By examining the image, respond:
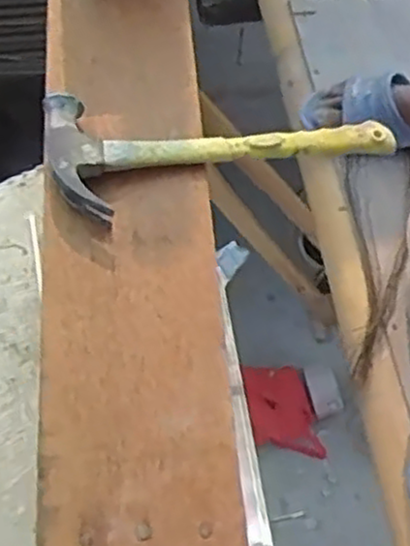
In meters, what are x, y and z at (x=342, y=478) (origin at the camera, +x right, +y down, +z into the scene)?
(0.443, 0.659, 2.428)

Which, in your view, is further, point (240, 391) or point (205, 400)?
point (240, 391)

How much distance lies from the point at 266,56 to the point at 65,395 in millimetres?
2147

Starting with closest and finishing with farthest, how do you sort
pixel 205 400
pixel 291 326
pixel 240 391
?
pixel 205 400 < pixel 240 391 < pixel 291 326

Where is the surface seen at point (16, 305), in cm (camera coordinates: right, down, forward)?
(-67.1, 11.4, 261.3)

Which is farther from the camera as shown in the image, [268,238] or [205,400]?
[268,238]

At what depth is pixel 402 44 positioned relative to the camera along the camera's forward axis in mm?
1110

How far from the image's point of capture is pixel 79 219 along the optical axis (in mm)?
559

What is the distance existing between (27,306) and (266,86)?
3.780 ft

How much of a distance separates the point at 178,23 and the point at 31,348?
6.727 feet

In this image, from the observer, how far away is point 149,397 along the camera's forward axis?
51.1 cm

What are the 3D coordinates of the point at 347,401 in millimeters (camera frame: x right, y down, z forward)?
(489, 437, 2563)

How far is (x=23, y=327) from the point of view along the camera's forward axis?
2587mm

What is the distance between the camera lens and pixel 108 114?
60.9 centimetres

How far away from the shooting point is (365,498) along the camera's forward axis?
2391 mm

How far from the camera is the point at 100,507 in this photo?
0.479 metres

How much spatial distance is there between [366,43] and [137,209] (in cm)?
67.1

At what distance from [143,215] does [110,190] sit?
0.034 metres

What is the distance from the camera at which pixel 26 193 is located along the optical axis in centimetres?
274.1

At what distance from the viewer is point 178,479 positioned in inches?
19.27

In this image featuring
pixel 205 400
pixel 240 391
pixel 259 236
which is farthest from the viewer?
pixel 259 236

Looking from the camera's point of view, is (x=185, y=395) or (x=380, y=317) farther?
(x=380, y=317)

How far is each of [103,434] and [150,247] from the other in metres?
0.144
